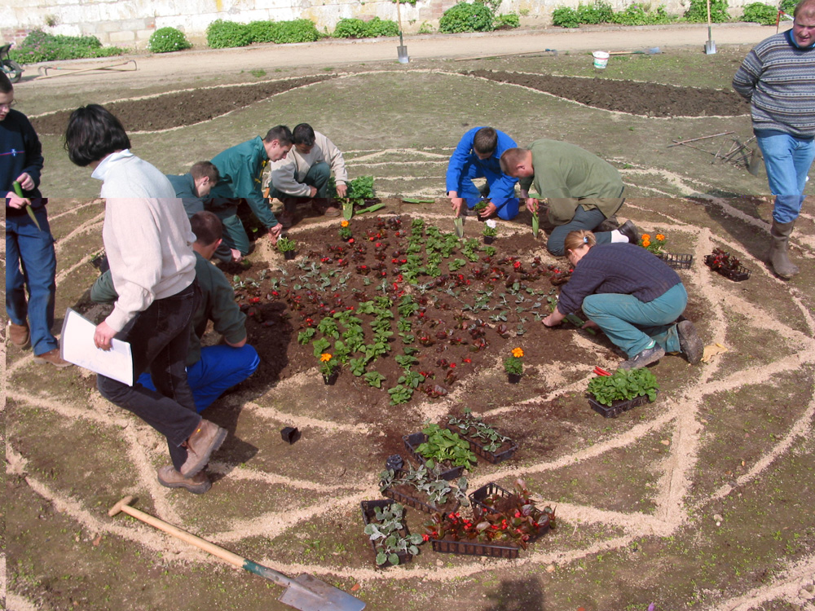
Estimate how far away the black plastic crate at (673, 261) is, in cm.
593.8
